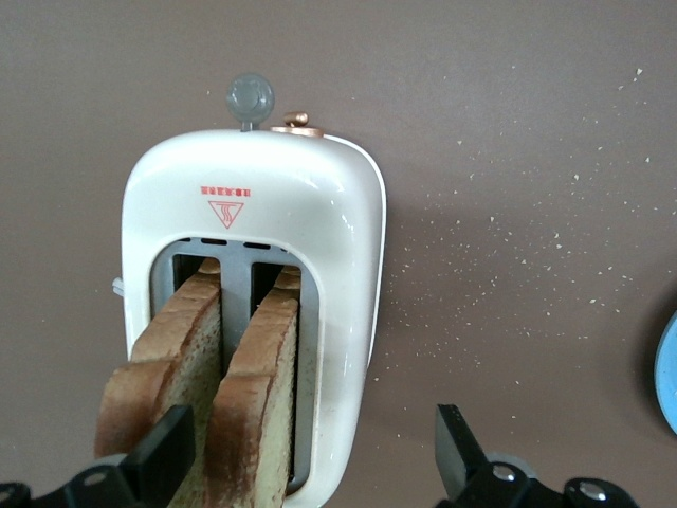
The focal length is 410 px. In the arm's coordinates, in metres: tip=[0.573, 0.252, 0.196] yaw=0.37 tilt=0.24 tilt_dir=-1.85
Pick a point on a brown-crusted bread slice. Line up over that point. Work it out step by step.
Brown-crusted bread slice: at (248, 450)
Spot straight below the gripper: (333, 360)
Error right in the image ≈ -0.018 m
Error up in the image ≈ 0.004 m
Image right, in the arm's axes = (cos(yaw), sin(yaw)) = (cos(0.37), sin(0.37)) = (0.932, 0.362)
Image up, in the arm's axes = (-sin(yaw), cos(yaw)) = (-0.362, 0.932)
Move = error right × image right + error up × image up = -0.018 × (0.932, 0.362) + 0.004 × (-0.362, 0.932) = (-0.018, -0.003) m
Goal = tip + move = (0.573, 0.252) + (-0.018, -0.003) = (0.555, 0.249) m
Distance to move = √((-0.018)² + (-0.003)²) = 0.018 m
Lined up to begin with (within 0.02 m)? 0.018 < 0.02, so yes
